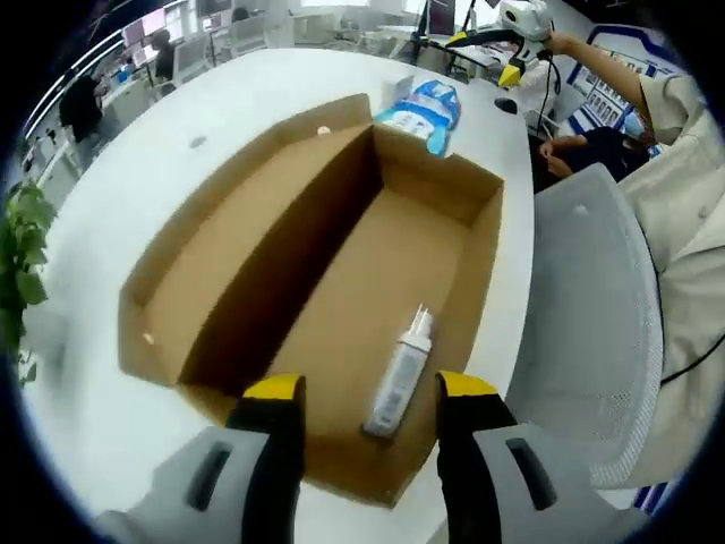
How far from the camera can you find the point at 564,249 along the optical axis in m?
0.27

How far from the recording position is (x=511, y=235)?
0.29 m

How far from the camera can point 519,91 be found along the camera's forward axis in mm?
1098

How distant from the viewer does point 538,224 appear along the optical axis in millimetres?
338

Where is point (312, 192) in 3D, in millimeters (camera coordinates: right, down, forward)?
(-48, -63, 183)

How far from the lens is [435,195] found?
269mm

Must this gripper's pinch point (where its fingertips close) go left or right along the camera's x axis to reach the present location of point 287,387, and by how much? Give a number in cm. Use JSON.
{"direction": "left", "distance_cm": 3.2}

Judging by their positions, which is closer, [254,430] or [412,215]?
[254,430]

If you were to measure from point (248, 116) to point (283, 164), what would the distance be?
0.878ft

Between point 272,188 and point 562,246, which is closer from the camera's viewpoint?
point 272,188

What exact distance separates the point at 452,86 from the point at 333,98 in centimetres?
26.2

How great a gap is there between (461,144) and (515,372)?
15.21 inches

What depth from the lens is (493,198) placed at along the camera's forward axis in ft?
0.74

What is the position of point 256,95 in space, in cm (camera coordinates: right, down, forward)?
(-26.9, -40.8, 40.4)

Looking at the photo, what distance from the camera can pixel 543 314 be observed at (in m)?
0.27

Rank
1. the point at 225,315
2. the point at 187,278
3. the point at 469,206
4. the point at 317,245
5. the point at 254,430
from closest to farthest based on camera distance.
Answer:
the point at 254,430, the point at 225,315, the point at 187,278, the point at 317,245, the point at 469,206

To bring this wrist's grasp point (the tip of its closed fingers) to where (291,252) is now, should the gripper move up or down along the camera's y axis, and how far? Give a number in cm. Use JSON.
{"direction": "up", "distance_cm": 6.5}

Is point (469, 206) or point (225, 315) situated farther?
point (469, 206)

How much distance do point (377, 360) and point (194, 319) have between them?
15.5 centimetres

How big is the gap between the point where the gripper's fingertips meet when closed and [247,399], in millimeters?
68

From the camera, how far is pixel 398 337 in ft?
0.71

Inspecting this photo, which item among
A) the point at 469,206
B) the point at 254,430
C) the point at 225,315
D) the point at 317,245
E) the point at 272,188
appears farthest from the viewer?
the point at 469,206

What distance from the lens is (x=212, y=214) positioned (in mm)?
236

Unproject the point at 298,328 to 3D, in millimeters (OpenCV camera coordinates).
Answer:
(-67, 54, 209)

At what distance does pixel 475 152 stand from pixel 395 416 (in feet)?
1.40

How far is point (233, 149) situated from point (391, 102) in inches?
12.01

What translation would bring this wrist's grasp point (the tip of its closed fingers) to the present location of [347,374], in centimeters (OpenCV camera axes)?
(-1.9, 4.2, 7.2)
